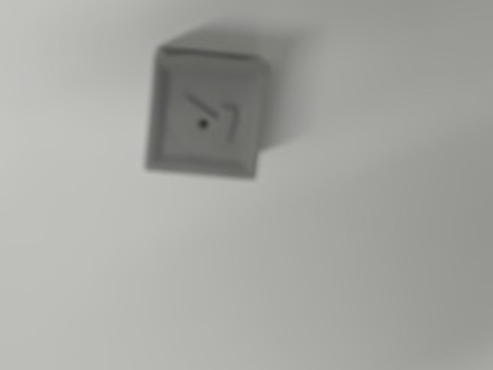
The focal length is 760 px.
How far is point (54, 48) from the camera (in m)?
0.40
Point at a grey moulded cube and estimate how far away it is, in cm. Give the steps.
Location: (208, 94)
Opposite edges: (153, 107), (263, 117)
Span in pixels = √((263 - 153)² + (117 - 107)²) = 110 px
Actual span ≈ 5.2 cm
Distance = focal length × actual span / span in pixels = 760 × 5.2 / 110 = 35.9 cm
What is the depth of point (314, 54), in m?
0.40
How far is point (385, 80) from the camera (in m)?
0.40
